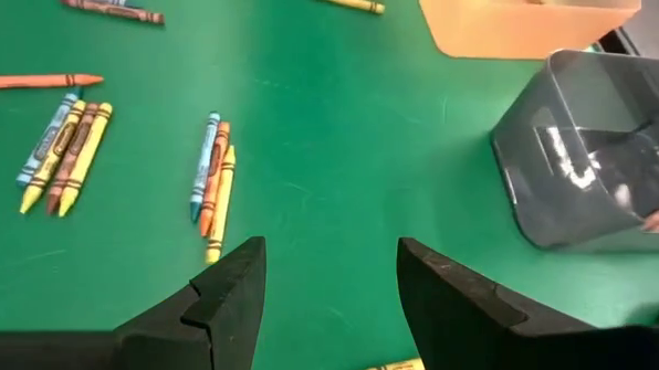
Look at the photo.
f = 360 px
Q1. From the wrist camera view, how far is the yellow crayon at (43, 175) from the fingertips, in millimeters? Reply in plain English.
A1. From the end effector fingertips to the yellow crayon at (43, 175) it is 230 millimeters.

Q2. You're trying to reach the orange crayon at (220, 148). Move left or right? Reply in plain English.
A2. For alignment with the orange crayon at (220, 148), the direction of travel is left.

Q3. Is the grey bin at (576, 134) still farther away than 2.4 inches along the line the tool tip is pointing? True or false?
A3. true

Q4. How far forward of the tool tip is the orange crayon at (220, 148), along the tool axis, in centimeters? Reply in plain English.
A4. The forward offset of the orange crayon at (220, 148) from the gripper's fingertips along the approach axis is 17.0 centimeters.

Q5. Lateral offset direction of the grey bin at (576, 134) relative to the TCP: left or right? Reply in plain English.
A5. In this image, the grey bin at (576, 134) sits on the gripper's right.

